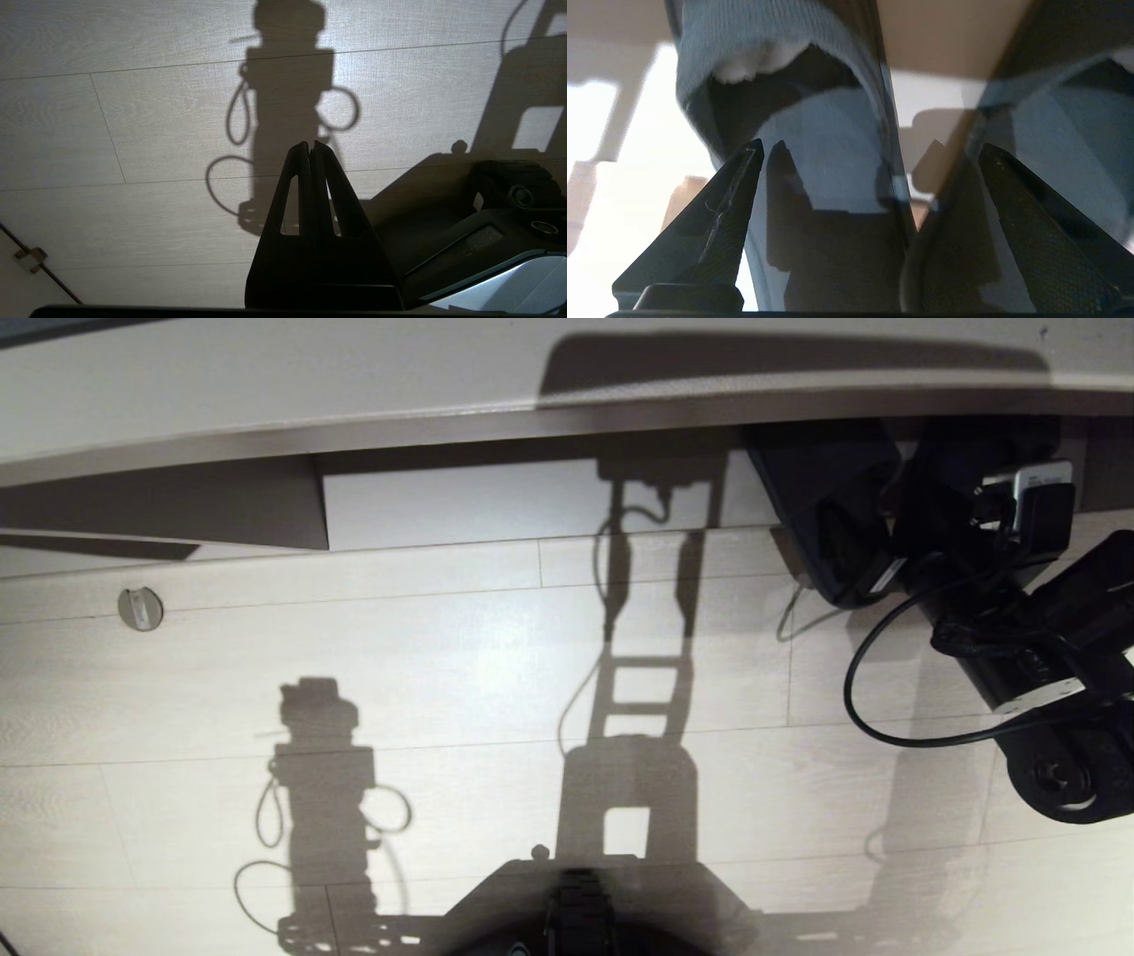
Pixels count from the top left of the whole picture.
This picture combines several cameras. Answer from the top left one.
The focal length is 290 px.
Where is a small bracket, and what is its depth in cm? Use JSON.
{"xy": [29, 258], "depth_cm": 57.9}
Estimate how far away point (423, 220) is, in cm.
47.6
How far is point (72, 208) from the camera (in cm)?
56.1
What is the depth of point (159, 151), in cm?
50.0
